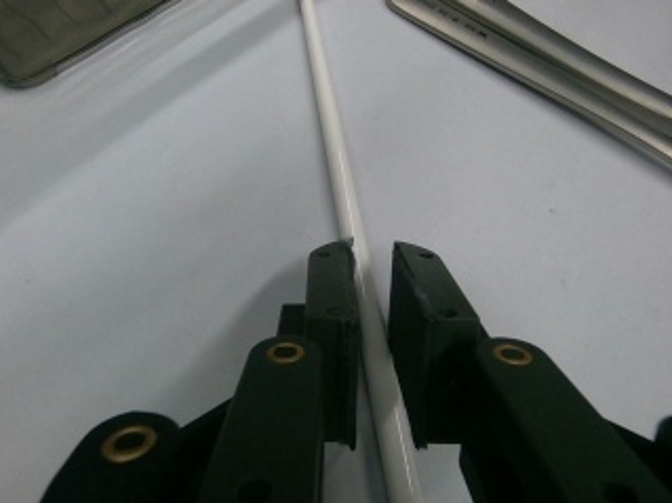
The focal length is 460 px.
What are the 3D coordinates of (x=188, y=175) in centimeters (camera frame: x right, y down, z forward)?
(-4.1, -2.1, 12.5)

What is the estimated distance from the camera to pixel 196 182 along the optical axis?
125mm

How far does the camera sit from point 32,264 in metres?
0.112

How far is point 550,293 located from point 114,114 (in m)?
0.131

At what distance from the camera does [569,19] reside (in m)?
0.163

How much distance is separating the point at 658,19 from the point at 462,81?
0.085 meters

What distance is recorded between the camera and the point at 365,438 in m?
0.097

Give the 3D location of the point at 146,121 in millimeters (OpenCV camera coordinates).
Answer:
(-55, -38, 131)

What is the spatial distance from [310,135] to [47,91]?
7.8cm

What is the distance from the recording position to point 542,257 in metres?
0.125

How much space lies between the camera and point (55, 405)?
100 millimetres

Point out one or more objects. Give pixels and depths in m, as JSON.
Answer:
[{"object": "white chopstick", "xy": [336, 158], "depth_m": 0.130}]

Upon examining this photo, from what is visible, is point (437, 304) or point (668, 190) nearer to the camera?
point (437, 304)

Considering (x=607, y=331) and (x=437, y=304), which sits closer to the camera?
(x=437, y=304)

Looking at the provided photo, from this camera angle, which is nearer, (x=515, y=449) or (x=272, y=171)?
(x=515, y=449)

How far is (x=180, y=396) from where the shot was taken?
0.103m

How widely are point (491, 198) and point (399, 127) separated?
35mm

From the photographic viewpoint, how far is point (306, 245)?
0.395 ft
